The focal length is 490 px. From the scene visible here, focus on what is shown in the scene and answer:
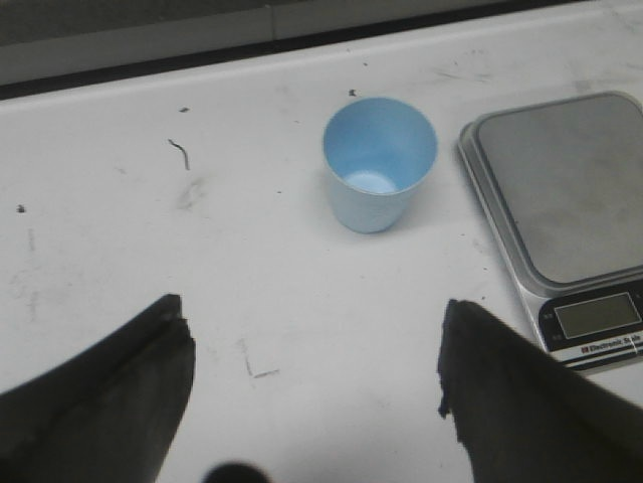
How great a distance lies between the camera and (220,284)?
0.358 meters

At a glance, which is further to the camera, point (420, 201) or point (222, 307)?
point (420, 201)

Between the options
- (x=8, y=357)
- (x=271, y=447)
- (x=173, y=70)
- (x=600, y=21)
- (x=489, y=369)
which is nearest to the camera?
(x=489, y=369)

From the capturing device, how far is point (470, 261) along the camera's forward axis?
1.214 feet

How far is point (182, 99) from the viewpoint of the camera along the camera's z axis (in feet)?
1.419

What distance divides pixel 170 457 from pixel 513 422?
0.283 m

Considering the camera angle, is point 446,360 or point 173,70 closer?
point 446,360

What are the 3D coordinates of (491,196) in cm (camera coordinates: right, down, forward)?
(12.3, -1.6, 35.8)

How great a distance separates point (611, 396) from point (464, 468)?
0.271 meters

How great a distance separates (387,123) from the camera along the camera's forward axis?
0.352 meters

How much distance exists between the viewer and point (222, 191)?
0.393m

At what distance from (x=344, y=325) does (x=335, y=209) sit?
0.085 meters

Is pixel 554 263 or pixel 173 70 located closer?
pixel 554 263

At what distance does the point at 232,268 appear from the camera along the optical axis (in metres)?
0.364

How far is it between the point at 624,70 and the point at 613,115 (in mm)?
105

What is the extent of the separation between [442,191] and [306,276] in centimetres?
13.0

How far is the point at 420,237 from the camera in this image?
14.91 inches

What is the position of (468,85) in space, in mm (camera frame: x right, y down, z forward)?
(131, -120, 444)

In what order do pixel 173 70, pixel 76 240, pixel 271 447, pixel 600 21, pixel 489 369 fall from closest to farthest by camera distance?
pixel 489 369, pixel 271 447, pixel 76 240, pixel 173 70, pixel 600 21

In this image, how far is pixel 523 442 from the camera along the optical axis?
8.0 centimetres

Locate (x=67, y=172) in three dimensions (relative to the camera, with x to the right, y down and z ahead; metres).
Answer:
(-0.204, -0.037, 0.398)

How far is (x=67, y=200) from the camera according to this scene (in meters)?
0.386

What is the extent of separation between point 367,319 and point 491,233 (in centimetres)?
11.9
